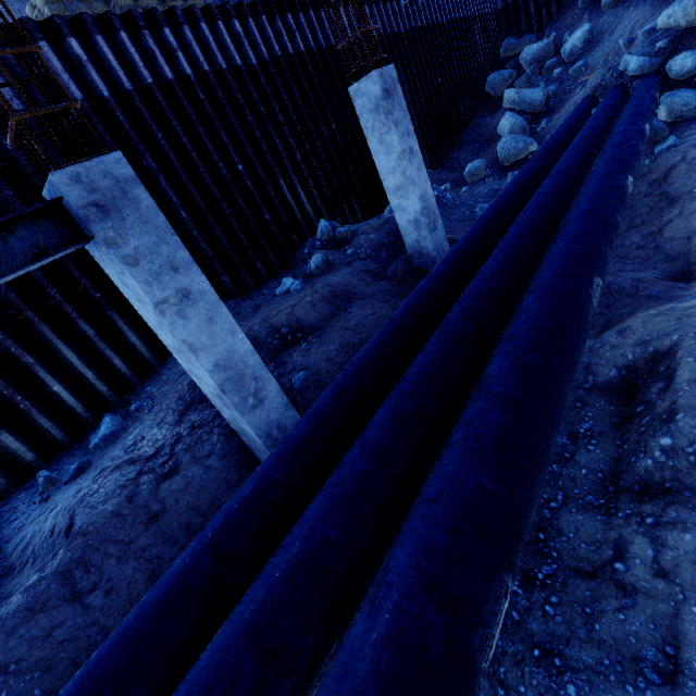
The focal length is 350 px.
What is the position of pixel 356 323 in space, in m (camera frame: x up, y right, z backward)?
(0.46, 0.15, -6.55)

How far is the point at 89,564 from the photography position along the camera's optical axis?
4.22 meters

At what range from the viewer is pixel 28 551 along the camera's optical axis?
15.7 ft

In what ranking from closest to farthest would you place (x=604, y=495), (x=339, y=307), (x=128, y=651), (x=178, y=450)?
(x=128, y=651) < (x=604, y=495) < (x=178, y=450) < (x=339, y=307)

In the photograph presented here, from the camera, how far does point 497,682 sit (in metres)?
2.70

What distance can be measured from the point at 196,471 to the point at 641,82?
15.5m

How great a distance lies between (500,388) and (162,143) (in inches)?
331

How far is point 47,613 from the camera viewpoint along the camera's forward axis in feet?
12.8

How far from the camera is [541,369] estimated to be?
2.78 m

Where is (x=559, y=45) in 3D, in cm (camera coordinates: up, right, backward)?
(1526, 1066, -1753)

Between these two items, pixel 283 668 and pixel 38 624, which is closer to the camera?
pixel 283 668

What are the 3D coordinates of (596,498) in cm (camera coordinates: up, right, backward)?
(-159, 262, -367)

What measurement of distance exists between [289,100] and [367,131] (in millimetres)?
5205

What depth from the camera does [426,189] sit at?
22.1 ft

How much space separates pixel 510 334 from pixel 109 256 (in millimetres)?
3806

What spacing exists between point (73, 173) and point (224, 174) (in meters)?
6.23

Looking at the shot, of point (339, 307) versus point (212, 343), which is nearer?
point (212, 343)

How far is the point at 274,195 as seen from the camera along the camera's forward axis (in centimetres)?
950

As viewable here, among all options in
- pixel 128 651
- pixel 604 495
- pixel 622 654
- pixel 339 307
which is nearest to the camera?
pixel 128 651

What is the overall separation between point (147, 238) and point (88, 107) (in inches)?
220

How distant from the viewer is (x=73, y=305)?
6453 millimetres

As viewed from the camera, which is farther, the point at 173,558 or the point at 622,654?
the point at 173,558

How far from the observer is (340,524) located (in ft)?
7.83
